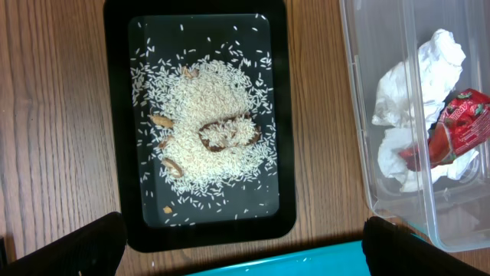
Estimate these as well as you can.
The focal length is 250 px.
Looking through the gripper camera, what's the vertical distance between the gripper's aim line and the black tray seen at (130,15)? Give it in cm. Answer in a sentence.
Answer: The end-effector-frame vertical offset from the gripper line to the black tray seen at (130,15) comes out to 7.5 cm up.
How far forward along the tool axis does the black tray seen at (130,15) sit relative to the gripper's fingertips? Give it in cm. Answer in a sentence.
Answer: The fingertips would draw level with the black tray seen at (130,15) after a forward move of 24.2 cm.
Distance from the end of the fingers to the red wrapper seen at (462,133), please. Give it in cm. Answer in a sentence.
Answer: The red wrapper seen at (462,133) is located 33.9 cm from the end effector's fingertips.
Tell me the sideways offset of the black tray seen at (130,15) relative to the end effector. Give it in cm. Answer in a sentence.
Answer: The side-to-side move that centers the gripper on the black tray seen at (130,15) is 13.1 cm to the left.
